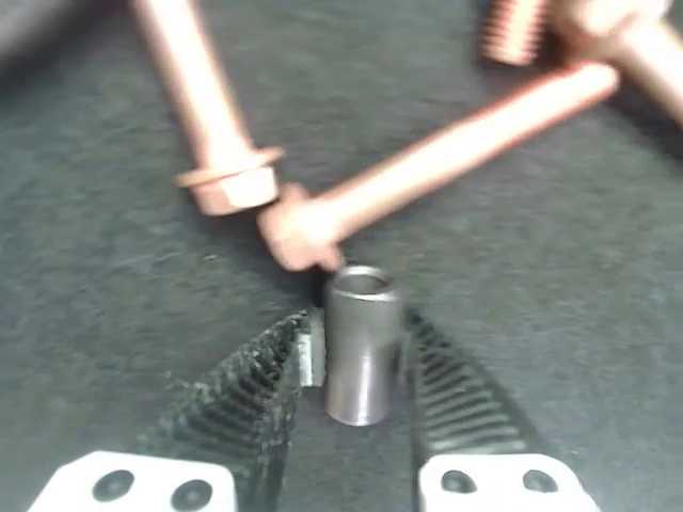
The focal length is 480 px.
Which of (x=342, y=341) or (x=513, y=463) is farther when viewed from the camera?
(x=342, y=341)

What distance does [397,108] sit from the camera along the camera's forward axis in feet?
0.347

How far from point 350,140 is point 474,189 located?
0.030 m

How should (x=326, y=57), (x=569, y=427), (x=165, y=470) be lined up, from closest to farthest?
1. (x=165, y=470)
2. (x=326, y=57)
3. (x=569, y=427)

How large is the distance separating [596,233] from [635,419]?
54 mm

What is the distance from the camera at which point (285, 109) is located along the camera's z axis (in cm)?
10.8

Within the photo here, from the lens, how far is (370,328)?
0.107 meters

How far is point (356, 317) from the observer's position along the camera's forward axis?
10.7 cm

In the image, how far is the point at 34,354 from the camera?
0.437 feet

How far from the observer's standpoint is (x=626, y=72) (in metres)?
0.098

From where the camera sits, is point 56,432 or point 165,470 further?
point 56,432

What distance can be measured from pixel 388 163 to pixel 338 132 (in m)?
0.014

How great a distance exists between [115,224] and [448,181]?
0.080 m

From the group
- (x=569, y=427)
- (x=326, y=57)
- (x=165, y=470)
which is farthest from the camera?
(x=569, y=427)

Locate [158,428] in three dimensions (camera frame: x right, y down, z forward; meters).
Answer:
(-0.032, 0.032, 0.087)

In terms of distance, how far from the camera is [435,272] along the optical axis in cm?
11.6

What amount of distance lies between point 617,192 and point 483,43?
0.145 ft

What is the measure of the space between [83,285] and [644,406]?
14.7 centimetres

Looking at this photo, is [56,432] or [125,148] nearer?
[125,148]

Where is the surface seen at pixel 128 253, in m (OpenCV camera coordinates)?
(-0.052, 0.001, 0.121)

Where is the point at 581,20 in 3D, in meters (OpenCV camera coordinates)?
(0.046, -0.044, 0.093)

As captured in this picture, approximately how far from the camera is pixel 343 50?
103mm

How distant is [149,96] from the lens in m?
0.108
